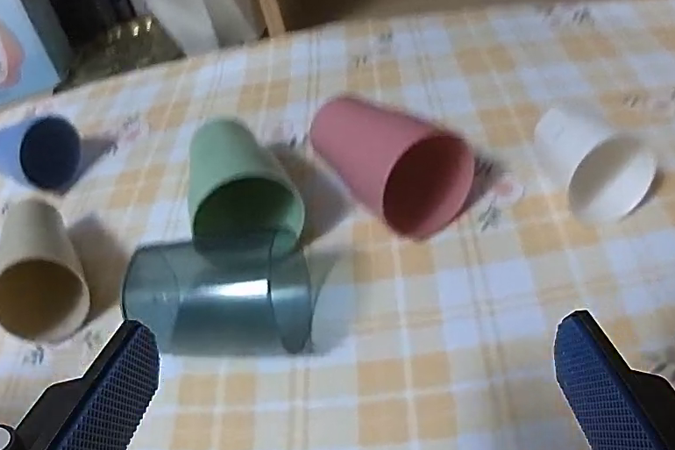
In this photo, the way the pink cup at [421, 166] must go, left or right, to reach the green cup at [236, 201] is left.
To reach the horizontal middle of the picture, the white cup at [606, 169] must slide left.
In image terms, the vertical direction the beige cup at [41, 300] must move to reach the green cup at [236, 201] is up.
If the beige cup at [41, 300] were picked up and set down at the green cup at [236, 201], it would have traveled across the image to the right.
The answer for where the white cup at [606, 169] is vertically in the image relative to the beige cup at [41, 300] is up.
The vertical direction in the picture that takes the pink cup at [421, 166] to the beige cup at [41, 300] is down.
